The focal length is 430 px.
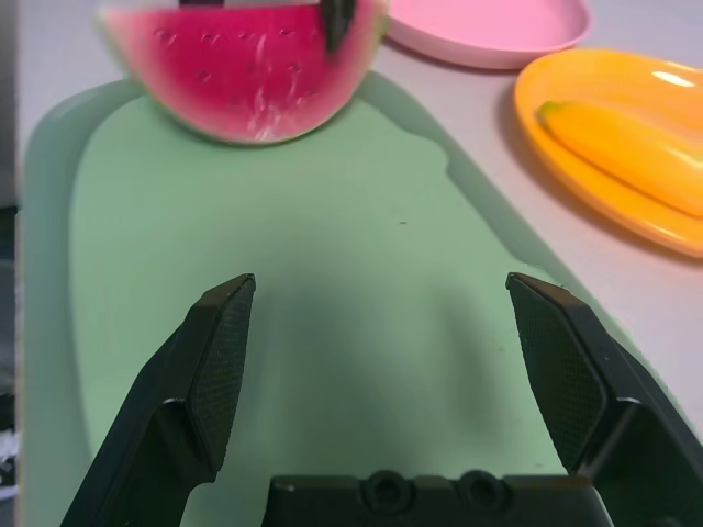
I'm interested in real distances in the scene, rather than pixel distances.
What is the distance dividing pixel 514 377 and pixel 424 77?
210mm

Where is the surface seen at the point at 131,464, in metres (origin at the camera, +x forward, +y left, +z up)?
(0.067, 0.033, -0.032)

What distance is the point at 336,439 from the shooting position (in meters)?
0.151

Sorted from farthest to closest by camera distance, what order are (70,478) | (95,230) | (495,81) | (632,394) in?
(495,81) > (95,230) > (70,478) > (632,394)

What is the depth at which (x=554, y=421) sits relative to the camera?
3.86 inches

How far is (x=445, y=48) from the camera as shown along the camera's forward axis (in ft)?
0.975

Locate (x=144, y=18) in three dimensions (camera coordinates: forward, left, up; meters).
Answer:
(0.194, 0.091, 0.111)

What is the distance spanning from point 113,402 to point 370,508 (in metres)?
0.122

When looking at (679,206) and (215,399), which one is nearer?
(215,399)

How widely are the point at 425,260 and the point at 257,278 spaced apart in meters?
0.077

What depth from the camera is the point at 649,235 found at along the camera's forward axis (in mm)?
212

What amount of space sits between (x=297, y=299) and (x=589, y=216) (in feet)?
0.539

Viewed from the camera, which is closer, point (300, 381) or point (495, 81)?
point (300, 381)

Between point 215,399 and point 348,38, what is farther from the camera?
point 348,38

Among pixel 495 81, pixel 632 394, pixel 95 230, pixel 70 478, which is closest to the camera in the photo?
pixel 632 394

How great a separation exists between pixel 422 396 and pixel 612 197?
0.150 meters

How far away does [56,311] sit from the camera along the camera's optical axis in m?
0.165

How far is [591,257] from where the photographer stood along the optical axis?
0.214m

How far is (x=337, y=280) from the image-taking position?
189 mm

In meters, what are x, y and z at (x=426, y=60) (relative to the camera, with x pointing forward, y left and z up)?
(0.306, -0.058, 0.144)

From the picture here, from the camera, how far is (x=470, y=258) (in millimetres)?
205

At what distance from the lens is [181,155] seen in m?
0.223

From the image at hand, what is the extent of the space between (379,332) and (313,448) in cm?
5.2
